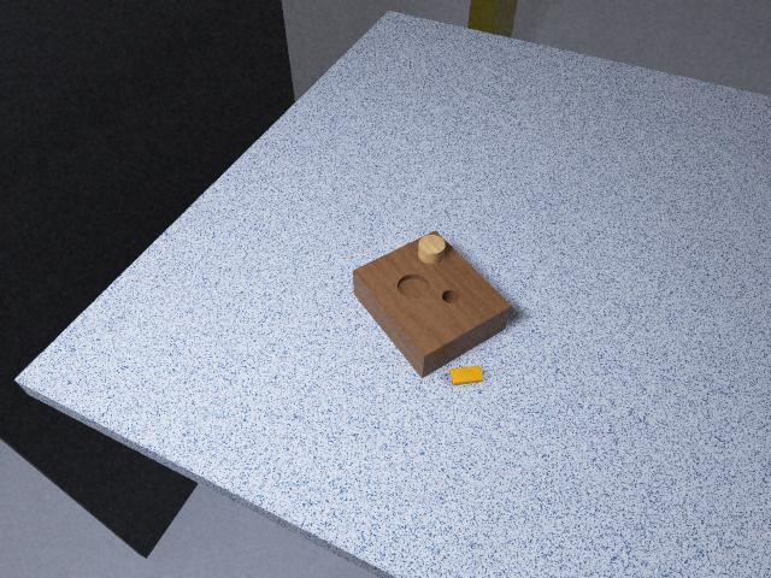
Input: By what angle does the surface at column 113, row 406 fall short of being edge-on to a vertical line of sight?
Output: about 90°
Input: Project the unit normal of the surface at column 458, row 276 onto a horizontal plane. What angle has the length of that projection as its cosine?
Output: about 90°
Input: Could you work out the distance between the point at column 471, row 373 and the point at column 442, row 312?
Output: about 0.06m
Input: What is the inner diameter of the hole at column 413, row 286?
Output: about 0.03m
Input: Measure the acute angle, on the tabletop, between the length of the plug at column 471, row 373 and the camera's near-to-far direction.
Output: about 82°
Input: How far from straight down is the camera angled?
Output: about 39°
